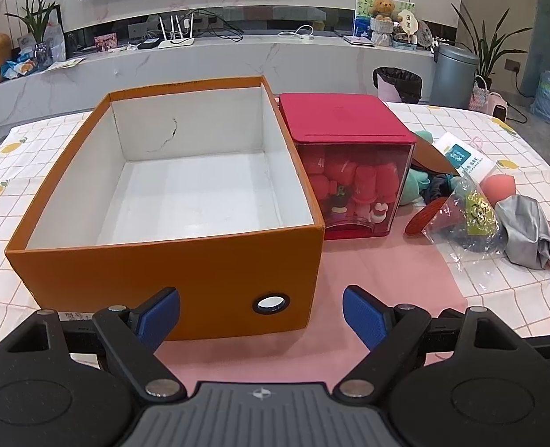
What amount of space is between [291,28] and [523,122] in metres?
1.674

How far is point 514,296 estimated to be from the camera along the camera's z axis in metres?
0.280

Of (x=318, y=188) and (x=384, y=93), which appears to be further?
(x=384, y=93)

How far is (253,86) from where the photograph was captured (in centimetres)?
39.7

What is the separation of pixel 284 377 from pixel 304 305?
0.059 metres

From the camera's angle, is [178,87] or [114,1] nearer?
[178,87]

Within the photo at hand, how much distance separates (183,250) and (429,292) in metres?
0.235

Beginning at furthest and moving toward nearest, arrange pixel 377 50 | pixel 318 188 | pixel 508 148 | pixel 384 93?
pixel 377 50
pixel 384 93
pixel 508 148
pixel 318 188

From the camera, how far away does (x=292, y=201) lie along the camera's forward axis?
26.9 cm

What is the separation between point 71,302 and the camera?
204mm

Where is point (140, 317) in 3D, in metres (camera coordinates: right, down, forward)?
(-0.043, 0.031, 0.098)

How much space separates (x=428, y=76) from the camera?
1635mm

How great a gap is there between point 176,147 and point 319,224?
0.310 metres

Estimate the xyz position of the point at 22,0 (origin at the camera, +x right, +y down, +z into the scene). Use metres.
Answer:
(-1.597, -1.415, 1.263)

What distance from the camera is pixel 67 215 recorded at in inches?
10.25

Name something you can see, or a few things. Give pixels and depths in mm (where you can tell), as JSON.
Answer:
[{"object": "clear plastic bag", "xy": [467, 219]}, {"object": "empty orange box", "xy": [170, 262], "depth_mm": 192}, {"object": "red-lidded clear box", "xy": [348, 166]}]

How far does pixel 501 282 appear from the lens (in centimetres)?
29.6

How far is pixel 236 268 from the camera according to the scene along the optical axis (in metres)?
0.204
